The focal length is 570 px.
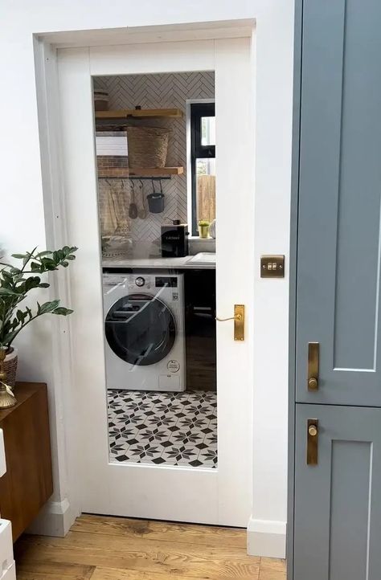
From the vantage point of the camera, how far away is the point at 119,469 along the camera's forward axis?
256 cm

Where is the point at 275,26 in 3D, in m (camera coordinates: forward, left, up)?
(1.96, -0.29, 0.91)

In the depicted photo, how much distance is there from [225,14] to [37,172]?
0.92 meters

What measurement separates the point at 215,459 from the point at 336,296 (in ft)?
4.04

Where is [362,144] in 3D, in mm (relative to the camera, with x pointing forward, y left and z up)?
(1461, -445, 377)

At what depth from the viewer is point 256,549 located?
7.68ft

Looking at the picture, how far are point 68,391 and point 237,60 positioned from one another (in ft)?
5.06

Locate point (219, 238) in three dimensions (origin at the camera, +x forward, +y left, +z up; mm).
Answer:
(2295, -116, 210)

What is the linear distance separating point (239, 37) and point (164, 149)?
521 mm

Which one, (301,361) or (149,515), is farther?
(149,515)

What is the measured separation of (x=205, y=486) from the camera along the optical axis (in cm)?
249

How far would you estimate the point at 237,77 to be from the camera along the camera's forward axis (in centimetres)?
216

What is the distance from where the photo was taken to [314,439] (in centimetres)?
161

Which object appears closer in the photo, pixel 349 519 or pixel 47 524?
pixel 349 519

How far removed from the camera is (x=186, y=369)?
2.51m

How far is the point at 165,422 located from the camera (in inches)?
101

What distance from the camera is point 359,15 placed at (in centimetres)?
141

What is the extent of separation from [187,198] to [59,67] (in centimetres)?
74

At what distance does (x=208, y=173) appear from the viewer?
2.30 meters

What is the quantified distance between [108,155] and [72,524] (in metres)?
1.65

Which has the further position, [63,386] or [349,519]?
[63,386]
